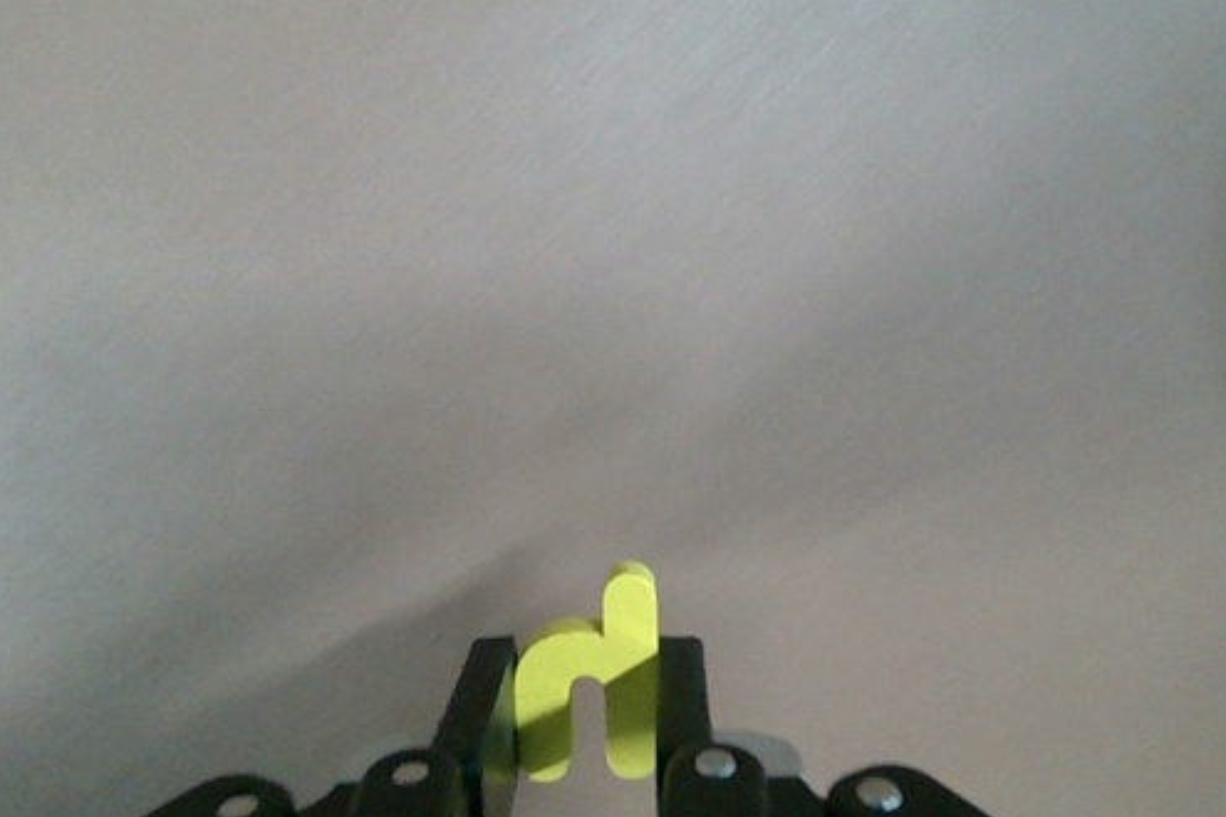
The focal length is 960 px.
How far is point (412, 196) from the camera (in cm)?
20.1
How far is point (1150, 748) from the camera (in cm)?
24.2
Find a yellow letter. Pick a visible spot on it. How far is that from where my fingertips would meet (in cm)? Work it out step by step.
Where the fingertips would meet: pixel (586, 684), depth ≈ 16.4 cm
Yellow letter: pixel (613, 647), depth ≈ 14.7 cm
Ahead = object depth − fingertip depth = 14.7 − 16.4 = -1.7 cm
Right of the fingertips ≈ 0.5 cm
Down from the fingertips ≈ -1.2 cm
Total distance = √(ahead² + right² + down²) = √((-1.7)² + 0.5² + (-1.2)²) = 2.1 cm
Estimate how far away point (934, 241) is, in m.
0.219
